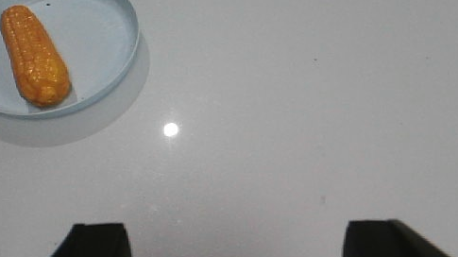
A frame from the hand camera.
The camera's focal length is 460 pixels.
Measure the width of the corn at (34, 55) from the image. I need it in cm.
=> 4.2 centimeters
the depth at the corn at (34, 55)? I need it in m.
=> 0.430 meters
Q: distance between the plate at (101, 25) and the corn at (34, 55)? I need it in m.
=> 0.095 meters
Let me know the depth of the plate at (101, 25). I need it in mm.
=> 503 millimeters
